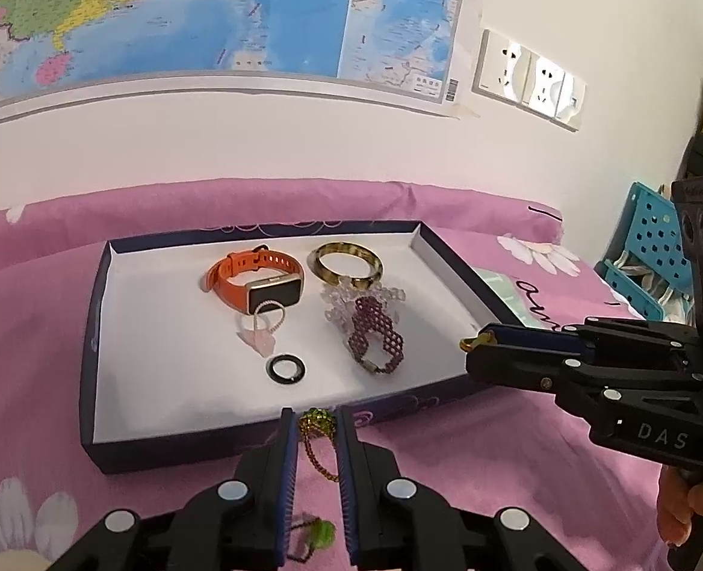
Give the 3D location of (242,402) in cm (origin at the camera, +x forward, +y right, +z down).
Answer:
(19.4, -6.1, 6.6)

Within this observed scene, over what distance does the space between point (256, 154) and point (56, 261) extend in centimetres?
21.7

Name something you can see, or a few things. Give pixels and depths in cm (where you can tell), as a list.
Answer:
- small beaded chain [315,449]
- black ring [286,369]
- orange watch [259,286]: 24.3 cm
- tray [94,358]: 16.6 cm
- green stone [319,536]: 13.6 cm
- bangle [348,263]

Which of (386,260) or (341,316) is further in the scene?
(386,260)

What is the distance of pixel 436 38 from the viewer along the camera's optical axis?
1.125ft

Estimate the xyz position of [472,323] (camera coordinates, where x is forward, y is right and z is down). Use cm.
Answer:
(30.5, 10.4, 3.1)

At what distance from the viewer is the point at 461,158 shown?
456mm

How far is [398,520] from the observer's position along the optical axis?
68 mm

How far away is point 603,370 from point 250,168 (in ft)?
1.139

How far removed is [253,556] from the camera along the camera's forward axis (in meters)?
0.059

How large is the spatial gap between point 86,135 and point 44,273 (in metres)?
0.137

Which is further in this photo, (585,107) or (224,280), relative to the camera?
(585,107)

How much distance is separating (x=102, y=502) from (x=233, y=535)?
0.406ft

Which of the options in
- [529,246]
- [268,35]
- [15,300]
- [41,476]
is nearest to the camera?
[41,476]

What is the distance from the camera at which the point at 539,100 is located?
43.8cm

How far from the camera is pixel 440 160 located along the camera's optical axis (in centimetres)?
44.7

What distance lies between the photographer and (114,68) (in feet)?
0.783

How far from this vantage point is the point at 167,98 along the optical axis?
280 mm
